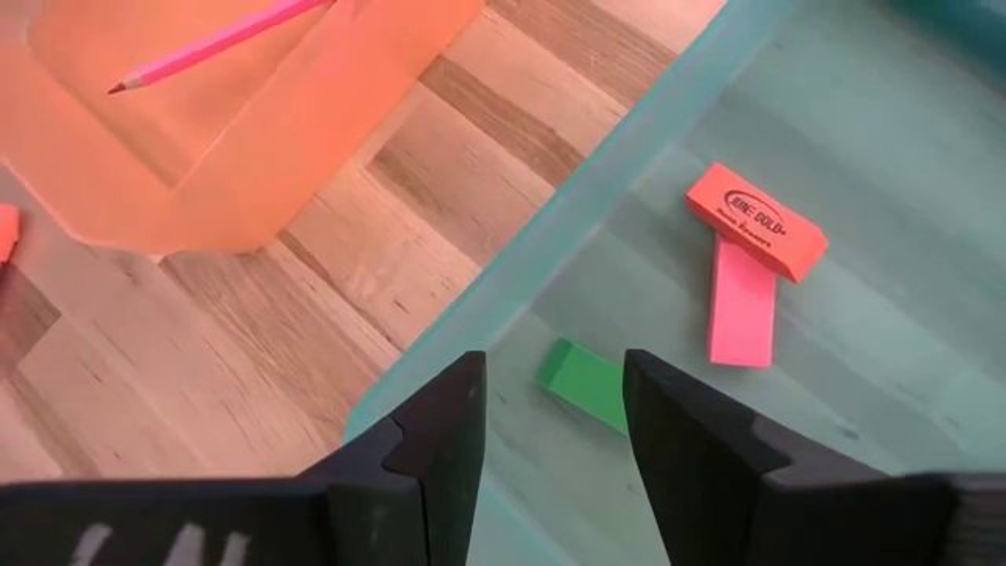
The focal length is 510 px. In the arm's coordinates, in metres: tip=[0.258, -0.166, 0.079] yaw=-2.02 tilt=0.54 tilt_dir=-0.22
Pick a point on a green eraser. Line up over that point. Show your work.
Green eraser: at (577, 376)
Going straight down, the gripper lands at: (570, 369)
Gap right in the picture ~ 0.002 m
Gap up in the picture ~ -0.002 m
Picture right, in the arm's axes = (cos(yaw), sin(yaw)) = (cos(-2.02), sin(-2.02)) = (-0.434, -0.901)
Picture up, in the arm's axes = (-sin(yaw), cos(yaw)) = (0.901, -0.434)
Move = gap right * picture right + gap up * picture up = 0.002 * (-0.434, -0.901) + (-0.002) * (0.901, -0.434) = (-0.003, -0.001) m
Target = tip + move = (0.258, -0.166) + (-0.003, -0.001) = (0.255, -0.167) m
Length of the move = sqrt((-0.003)**2 + (-0.001)**2) = 0.003 m
Lined up already (within 0.02 m)? 0.003 < 0.02, so yes
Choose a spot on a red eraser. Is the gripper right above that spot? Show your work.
Red eraser: at (760, 225)
Going straight down, the gripper lands at: (570, 369)
Gap right in the picture ~ 0.068 m
Gap up in the picture ~ 0.050 m
Picture right, in the arm's axes = (cos(yaw), sin(yaw)) = (cos(-2.02), sin(-2.02)) = (-0.434, -0.901)
Picture up, in the arm's axes = (-sin(yaw), cos(yaw)) = (0.901, -0.434)
Move = gap right * picture right + gap up * picture up = 0.068 * (-0.434, -0.901) + 0.050 * (0.901, -0.434) = (0.016, -0.083) m
Target = tip + move = (0.258, -0.166) + (0.016, -0.083) = (0.274, -0.249) m
Length of the move = sqrt(0.016**2 + (-0.083)**2) = 0.085 m
Lined up (within 0.02 m)? 0.085 >= 0.02, so no
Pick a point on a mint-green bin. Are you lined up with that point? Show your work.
Mint-green bin: at (822, 93)
Going straight down, the gripper lands at: (570, 369)
Gap right in the picture ~ 0.099 m
Gap up in the picture ~ 0.107 m
Picture right, in the arm's axes = (cos(yaw), sin(yaw)) = (cos(-2.02), sin(-2.02)) = (-0.434, -0.901)
Picture up, in the arm's axes = (-sin(yaw), cos(yaw)) = (0.901, -0.434)
Move = gap right * picture right + gap up * picture up = 0.099 * (-0.434, -0.901) + 0.107 * (0.901, -0.434) = (0.053, -0.136) m
Target = tip + move = (0.258, -0.166) + (0.053, -0.136) = (0.311, -0.302) m
Length of the move = sqrt(0.053**2 + (-0.136)**2) = 0.146 m
Lined up (within 0.02 m)? 0.146 >= 0.02, so no
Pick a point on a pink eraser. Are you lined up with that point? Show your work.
Pink eraser: at (742, 313)
Going straight down, the gripper lands at: (570, 369)
Gap right in the picture ~ 0.062 m
Gap up in the picture ~ 0.020 m
Picture right, in the arm's axes = (cos(yaw), sin(yaw)) = (cos(-2.02), sin(-2.02)) = (-0.434, -0.901)
Picture up, in the arm's axes = (-sin(yaw), cos(yaw)) = (0.901, -0.434)
Move = gap right * picture right + gap up * picture up = 0.062 * (-0.434, -0.901) + 0.020 * (0.901, -0.434) = (-0.009, -0.065) m
Target = tip + move = (0.258, -0.166) + (-0.009, -0.065) = (0.249, -0.231) m
Length of the move = sqrt((-0.009)**2 + (-0.065)**2) = 0.066 m
Lined up (within 0.02 m)? 0.066 >= 0.02, so no
